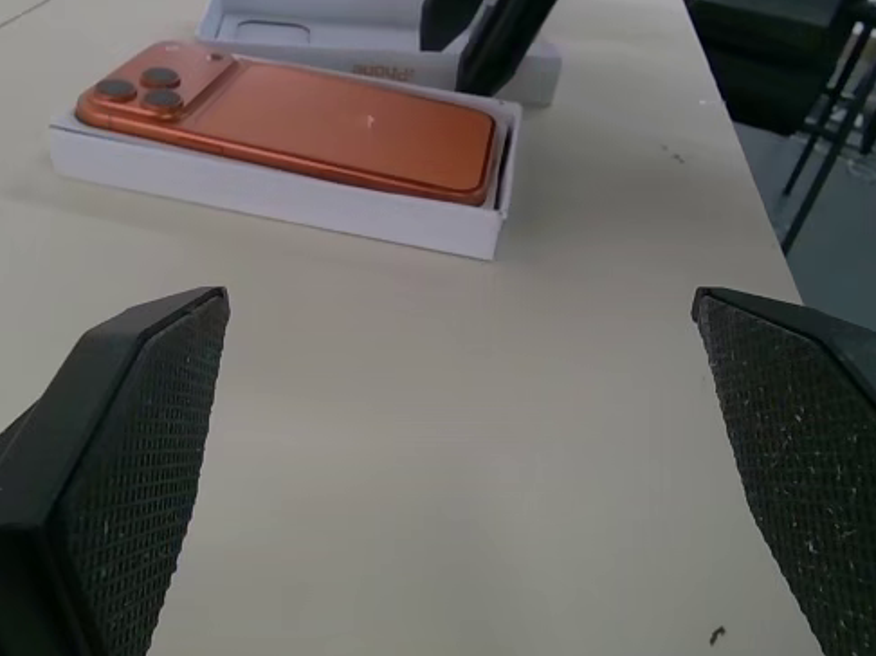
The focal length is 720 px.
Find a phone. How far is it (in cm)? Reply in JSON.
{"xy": [190, 96], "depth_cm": 27.1}
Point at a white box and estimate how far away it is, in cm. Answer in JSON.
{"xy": [321, 24], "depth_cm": 39.8}
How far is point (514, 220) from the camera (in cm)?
27.7
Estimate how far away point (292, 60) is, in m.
0.34
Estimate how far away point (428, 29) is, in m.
0.35
